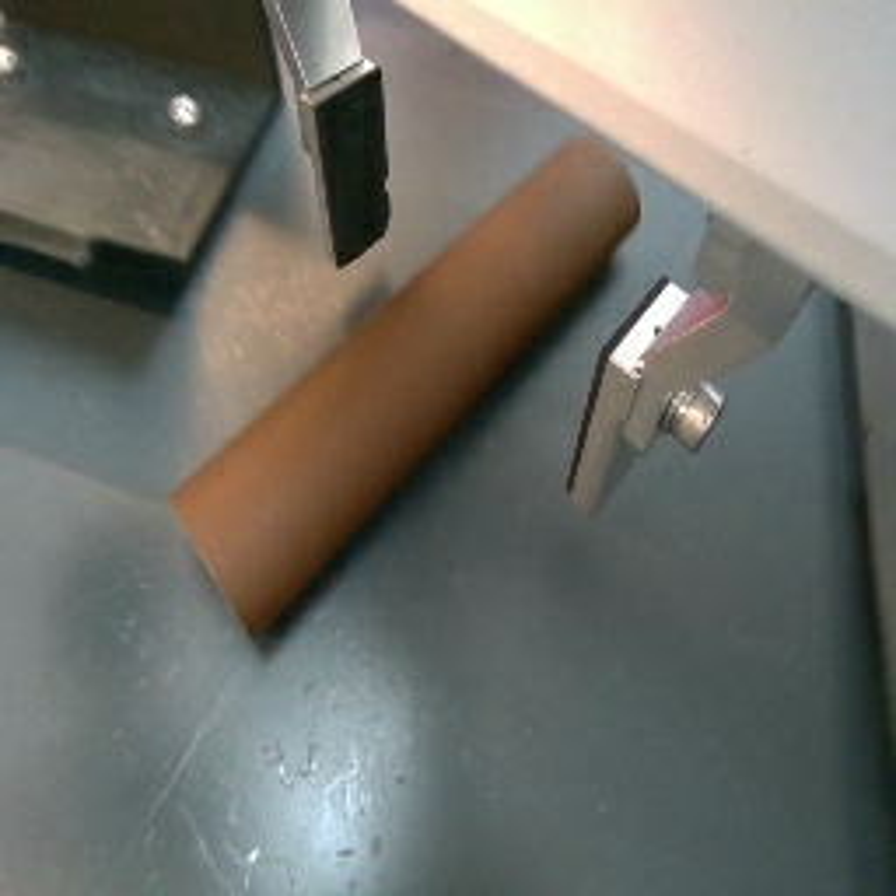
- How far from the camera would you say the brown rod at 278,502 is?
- That's 12.3 centimetres.
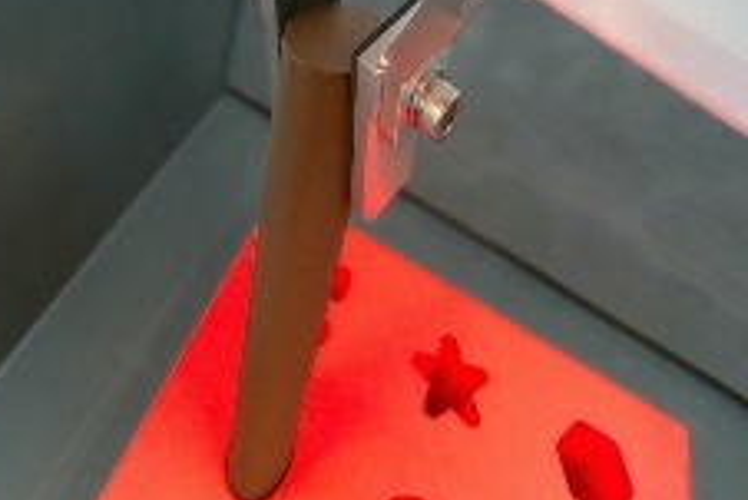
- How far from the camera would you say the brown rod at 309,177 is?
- That's 12.3 centimetres.
